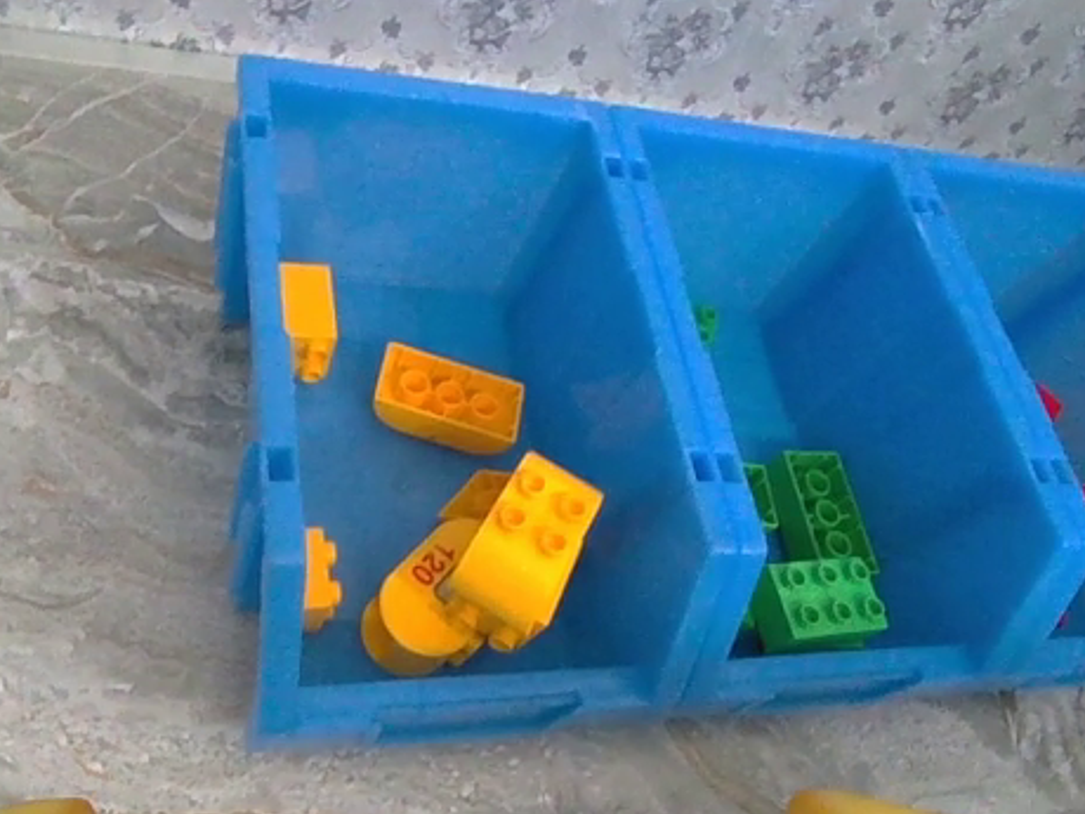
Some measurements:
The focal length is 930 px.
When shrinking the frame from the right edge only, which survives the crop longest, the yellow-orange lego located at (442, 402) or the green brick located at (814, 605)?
the yellow-orange lego

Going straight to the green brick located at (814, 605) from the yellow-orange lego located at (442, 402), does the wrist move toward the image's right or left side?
right

